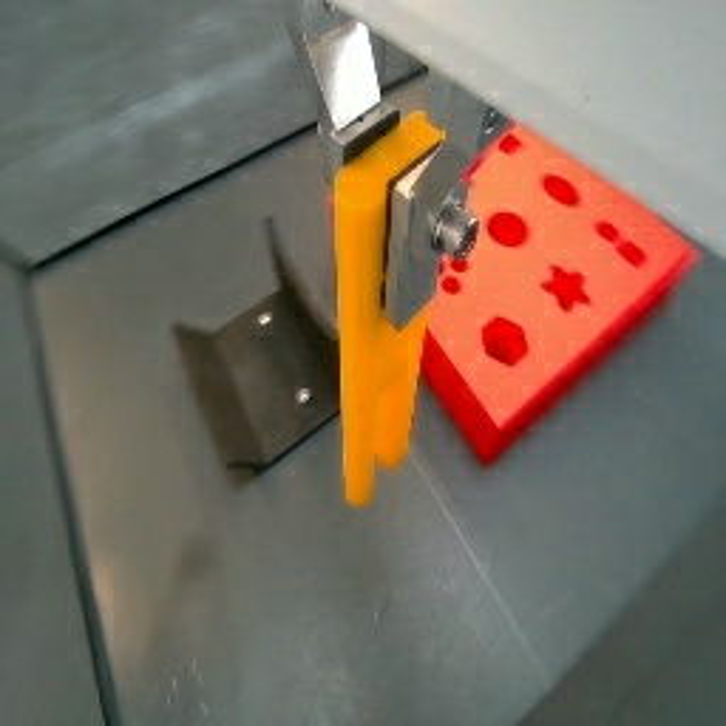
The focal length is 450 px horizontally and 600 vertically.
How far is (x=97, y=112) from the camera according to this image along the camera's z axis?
0.474 m

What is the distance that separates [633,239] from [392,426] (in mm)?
301

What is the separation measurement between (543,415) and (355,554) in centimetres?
17.6

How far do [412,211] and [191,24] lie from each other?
1.663ft

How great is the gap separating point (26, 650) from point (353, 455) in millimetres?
237

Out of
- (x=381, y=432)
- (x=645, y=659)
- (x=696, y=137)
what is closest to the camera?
(x=696, y=137)

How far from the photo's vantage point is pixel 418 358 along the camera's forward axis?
189mm

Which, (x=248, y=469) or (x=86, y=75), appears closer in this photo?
(x=248, y=469)

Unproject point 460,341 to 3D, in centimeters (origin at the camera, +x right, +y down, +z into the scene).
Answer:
(8.2, -1.4, 34.4)

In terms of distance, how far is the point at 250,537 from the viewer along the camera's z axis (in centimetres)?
33.5

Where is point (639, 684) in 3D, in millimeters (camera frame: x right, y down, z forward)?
(164, 138, 253)

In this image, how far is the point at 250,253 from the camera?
0.466m

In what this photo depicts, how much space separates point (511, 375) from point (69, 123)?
48.2 cm

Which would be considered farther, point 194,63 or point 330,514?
point 194,63

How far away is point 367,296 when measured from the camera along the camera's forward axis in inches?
5.64

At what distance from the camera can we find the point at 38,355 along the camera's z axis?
0.414 m

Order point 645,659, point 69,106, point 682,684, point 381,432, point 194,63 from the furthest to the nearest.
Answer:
1. point 194,63
2. point 69,106
3. point 645,659
4. point 682,684
5. point 381,432

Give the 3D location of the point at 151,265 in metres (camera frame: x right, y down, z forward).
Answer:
(-0.213, -0.079, 0.464)

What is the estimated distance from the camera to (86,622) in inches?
12.10

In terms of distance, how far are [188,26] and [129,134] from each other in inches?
4.56

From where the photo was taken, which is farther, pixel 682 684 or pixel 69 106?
pixel 69 106

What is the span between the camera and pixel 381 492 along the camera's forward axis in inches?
13.63

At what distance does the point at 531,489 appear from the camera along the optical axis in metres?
0.342
